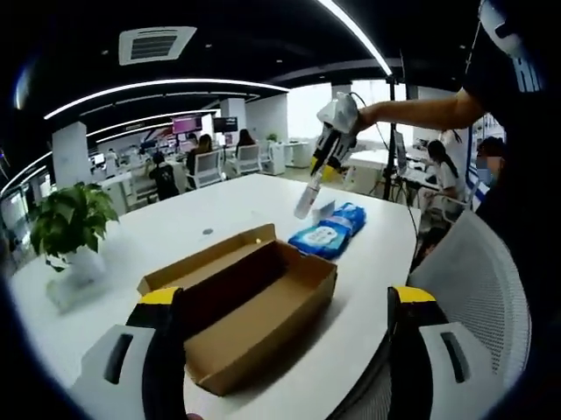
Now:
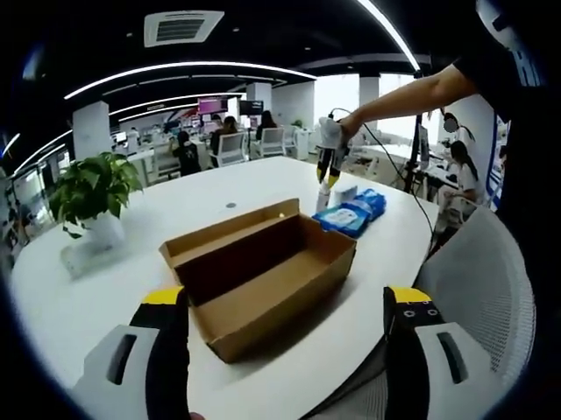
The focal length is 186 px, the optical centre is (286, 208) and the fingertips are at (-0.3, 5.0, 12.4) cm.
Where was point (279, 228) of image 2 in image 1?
[256, 256]
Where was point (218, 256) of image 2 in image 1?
[197, 291]
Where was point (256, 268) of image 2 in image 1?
[237, 298]
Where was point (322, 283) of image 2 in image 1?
[307, 309]
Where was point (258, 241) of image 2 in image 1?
[236, 271]
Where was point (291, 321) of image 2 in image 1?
[278, 351]
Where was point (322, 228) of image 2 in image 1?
[299, 253]
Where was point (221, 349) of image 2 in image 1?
[211, 385]
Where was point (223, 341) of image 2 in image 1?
[212, 379]
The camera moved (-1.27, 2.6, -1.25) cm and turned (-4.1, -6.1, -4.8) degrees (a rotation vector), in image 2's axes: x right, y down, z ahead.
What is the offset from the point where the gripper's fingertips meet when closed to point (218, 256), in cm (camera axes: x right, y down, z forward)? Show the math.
Same point in image 1: (197, 291)
Lens distortion: too large to triangulate
Depth ≈ 30.3 cm
Right of the camera ≈ -12.0 cm
Down from the camera ≈ 8.5 cm
From the fingertips = (right, down, depth) - fingertips = (-12.0, 8.5, 30.3) - (-0.3, 5.0, 12.4) = (-11.7, 3.5, 17.9) cm
Is that point where the fingertips would close? no
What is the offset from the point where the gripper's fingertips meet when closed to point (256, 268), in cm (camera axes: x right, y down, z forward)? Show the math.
Same point in image 1: (237, 298)
Lens distortion: too large to triangulate
Depth ≈ 36.8 cm
Right of the camera ≈ -6.3 cm
Down from the camera ≈ 12.4 cm
From the fingertips = (right, down, depth) - fingertips = (-6.3, 12.4, 36.8) - (-0.3, 5.0, 12.4) = (-6.0, 7.4, 24.4) cm
Is that point where the fingertips would close? no
